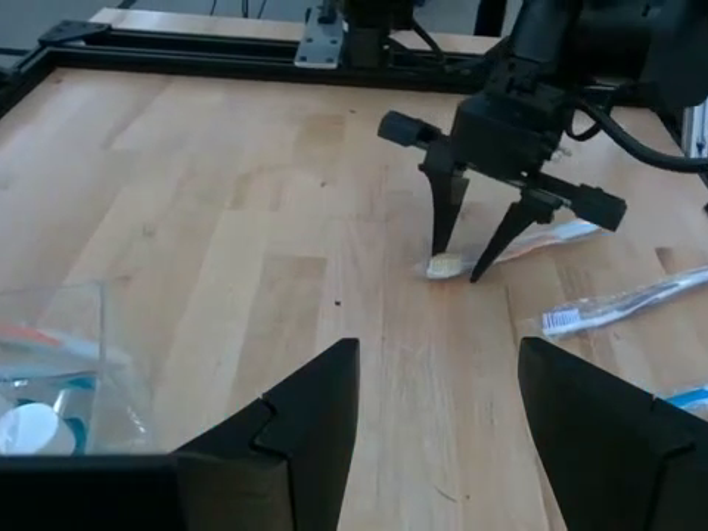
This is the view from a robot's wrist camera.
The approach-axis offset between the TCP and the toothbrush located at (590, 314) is 8.7 in.
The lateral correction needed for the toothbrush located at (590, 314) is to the right.
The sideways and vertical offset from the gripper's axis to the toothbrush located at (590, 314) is 5.3 in right and 3.7 in down.
